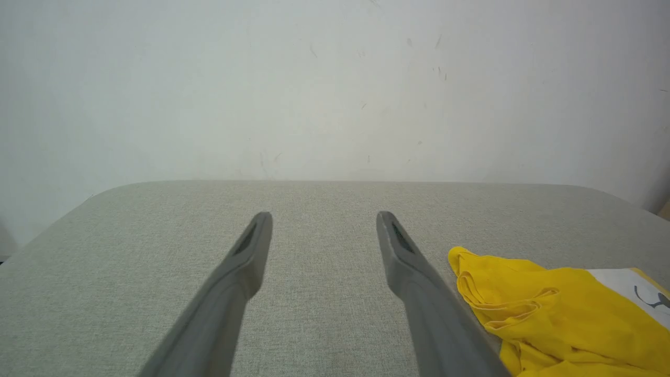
Comparing how far pixel x=375, y=327 and pixel x=150, y=54 are from the camera, the nearer is pixel x=375, y=327.
The camera is separated from pixel x=92, y=352 by 0.195 m.
From pixel x=375, y=327 to pixel x=144, y=130 it is 0.630 m.
Along the camera's viewing axis, pixel x=388, y=311 is 0.232 m out.
